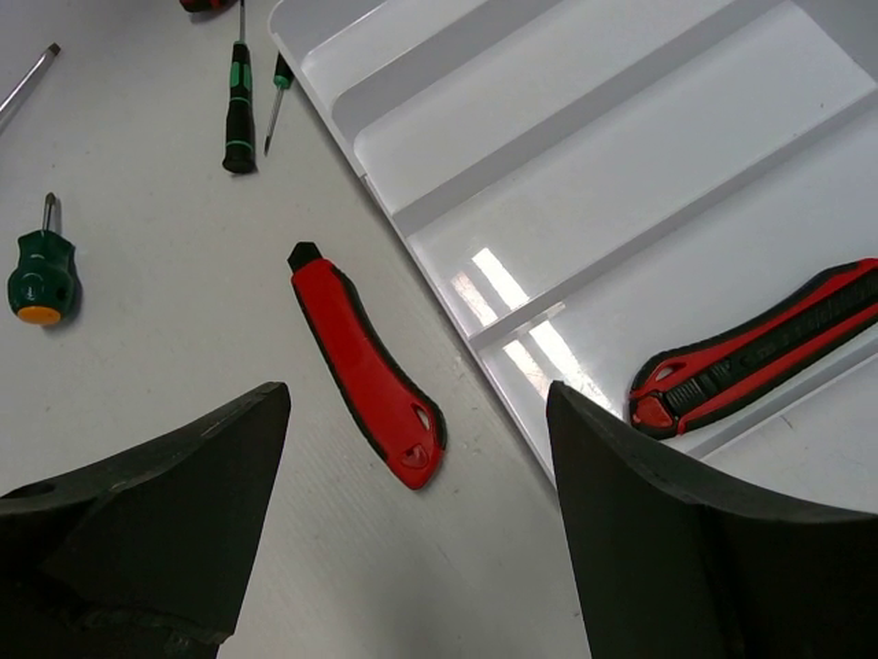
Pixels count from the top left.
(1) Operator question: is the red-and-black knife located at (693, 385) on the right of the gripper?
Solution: yes
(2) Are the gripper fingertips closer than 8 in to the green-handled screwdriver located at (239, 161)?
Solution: no
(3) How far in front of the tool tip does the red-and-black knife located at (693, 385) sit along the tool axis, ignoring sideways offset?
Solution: 2.5 in
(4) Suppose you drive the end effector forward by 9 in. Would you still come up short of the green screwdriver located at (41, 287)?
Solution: no
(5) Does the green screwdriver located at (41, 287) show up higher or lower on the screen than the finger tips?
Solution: higher
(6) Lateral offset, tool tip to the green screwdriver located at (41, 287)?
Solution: 9.5 in left
